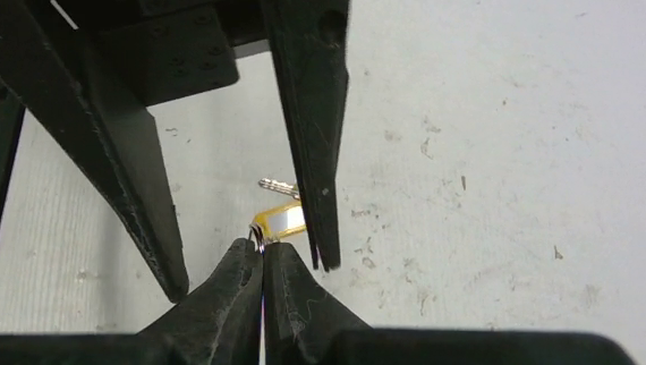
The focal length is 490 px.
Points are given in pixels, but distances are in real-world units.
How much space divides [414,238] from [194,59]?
25.9 centimetres

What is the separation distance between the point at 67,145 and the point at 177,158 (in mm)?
235

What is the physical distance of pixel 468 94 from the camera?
457mm

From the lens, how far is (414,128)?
427 millimetres

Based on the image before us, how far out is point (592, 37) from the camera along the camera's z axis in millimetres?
528

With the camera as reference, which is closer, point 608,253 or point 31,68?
point 31,68

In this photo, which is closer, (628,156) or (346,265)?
(346,265)

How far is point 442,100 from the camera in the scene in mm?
446

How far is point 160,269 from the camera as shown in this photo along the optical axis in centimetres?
15.1

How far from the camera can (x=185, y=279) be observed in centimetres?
16.6

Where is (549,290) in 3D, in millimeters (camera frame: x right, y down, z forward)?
(174, 84, 397)

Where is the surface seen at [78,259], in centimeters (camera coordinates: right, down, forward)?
(-16.4, 5.1, 31.3)

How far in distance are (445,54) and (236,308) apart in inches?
16.69

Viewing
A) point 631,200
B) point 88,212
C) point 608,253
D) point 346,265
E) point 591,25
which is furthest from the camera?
point 591,25

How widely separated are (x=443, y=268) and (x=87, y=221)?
262mm

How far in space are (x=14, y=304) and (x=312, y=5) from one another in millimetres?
286

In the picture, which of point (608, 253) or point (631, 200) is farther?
point (631, 200)

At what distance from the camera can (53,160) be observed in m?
0.335

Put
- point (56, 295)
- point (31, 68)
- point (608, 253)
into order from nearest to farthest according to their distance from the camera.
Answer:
point (31, 68), point (56, 295), point (608, 253)

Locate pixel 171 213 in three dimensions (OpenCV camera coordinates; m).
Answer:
(-0.054, 0.011, 0.169)

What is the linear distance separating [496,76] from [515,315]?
21.9cm

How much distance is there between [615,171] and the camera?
0.463m

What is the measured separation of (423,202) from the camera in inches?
15.74
